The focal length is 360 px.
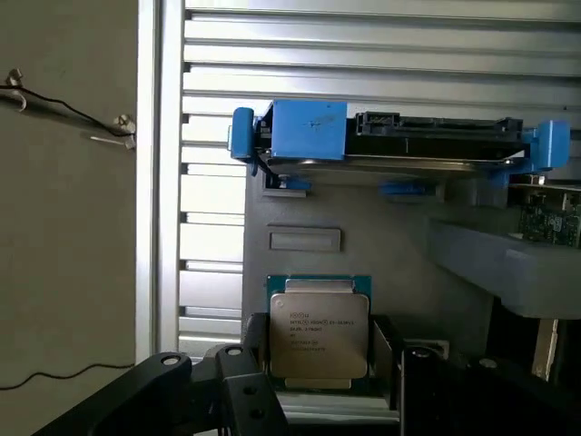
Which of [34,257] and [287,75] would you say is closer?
[287,75]

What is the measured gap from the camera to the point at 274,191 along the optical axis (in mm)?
241

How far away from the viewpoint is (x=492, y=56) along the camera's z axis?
0.271 m

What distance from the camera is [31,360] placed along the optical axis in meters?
1.178

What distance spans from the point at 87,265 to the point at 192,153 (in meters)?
1.043

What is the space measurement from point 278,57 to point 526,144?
204 mm

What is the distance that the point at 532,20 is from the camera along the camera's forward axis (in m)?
0.267

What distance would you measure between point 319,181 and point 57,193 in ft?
3.745

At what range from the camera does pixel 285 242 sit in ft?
0.884

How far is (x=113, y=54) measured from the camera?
3.545ft

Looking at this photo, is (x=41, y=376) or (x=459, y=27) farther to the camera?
(x=41, y=376)

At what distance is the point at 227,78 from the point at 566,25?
0.854ft

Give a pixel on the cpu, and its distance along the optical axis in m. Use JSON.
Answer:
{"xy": [319, 334], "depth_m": 0.142}

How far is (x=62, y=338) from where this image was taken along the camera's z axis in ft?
3.820

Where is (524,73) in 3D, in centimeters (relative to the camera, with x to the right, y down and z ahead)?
(18.0, -11.5, 27.2)

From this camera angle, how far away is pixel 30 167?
111.9 cm

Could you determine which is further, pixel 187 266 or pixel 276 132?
pixel 187 266

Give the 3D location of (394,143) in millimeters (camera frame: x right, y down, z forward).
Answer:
(37, -28, 127)
